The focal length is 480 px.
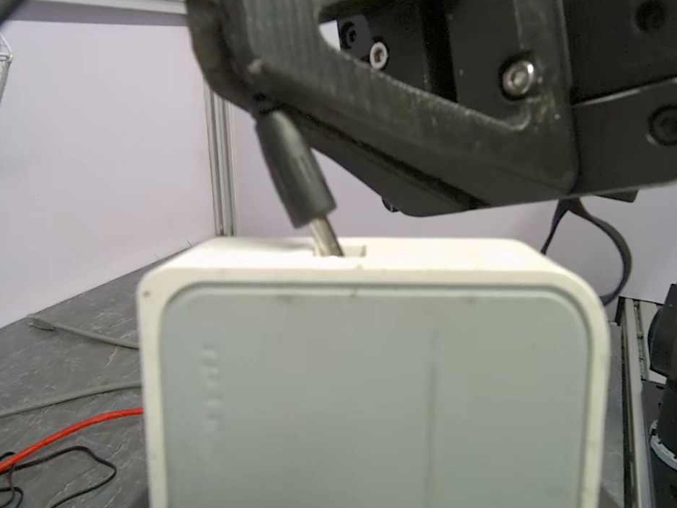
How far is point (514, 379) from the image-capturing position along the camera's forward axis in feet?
0.23

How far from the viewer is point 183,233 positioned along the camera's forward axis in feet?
3.03

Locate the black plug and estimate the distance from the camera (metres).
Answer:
(295, 166), 0.081 metres

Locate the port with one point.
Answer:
[346, 249]

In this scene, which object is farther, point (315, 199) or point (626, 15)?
point (626, 15)

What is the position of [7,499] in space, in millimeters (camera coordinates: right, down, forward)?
(-254, 175, 400)

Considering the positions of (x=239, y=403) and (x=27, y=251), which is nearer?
(x=239, y=403)

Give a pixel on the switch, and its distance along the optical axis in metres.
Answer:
(372, 433), 0.073 metres

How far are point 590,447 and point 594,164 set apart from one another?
6.0cm

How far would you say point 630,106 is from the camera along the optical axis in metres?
0.10

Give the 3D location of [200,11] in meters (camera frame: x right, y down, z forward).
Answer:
(-0.021, -0.036, 0.075)

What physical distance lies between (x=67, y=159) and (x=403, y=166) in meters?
0.73

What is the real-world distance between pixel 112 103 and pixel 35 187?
16.7 centimetres

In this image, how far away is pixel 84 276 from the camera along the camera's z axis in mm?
754

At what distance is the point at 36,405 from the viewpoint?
0.50 meters

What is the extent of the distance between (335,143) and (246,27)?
0.03 metres

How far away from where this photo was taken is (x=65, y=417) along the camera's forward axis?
19.03 inches

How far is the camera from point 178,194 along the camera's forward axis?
90.3cm

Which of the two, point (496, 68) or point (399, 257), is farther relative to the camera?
point (496, 68)

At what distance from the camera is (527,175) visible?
0.10m
